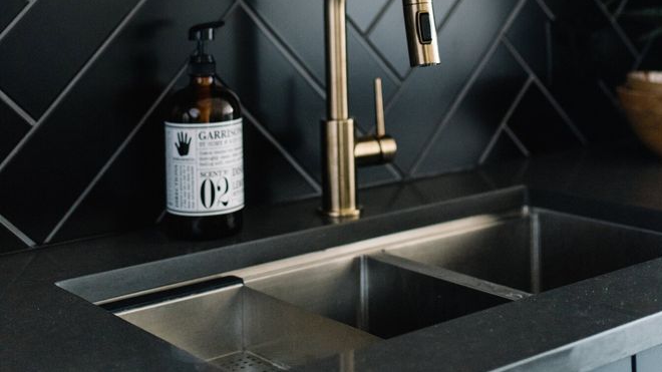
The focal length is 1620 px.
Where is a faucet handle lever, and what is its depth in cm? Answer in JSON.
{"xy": [377, 137], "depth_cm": 175.2}
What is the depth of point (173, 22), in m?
1.711
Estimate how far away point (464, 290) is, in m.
1.557
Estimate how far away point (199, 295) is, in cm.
154.1
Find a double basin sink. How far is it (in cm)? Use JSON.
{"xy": [385, 285], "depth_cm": 165.2}
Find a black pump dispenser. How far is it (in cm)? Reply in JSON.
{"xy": [204, 147], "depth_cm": 160.3}
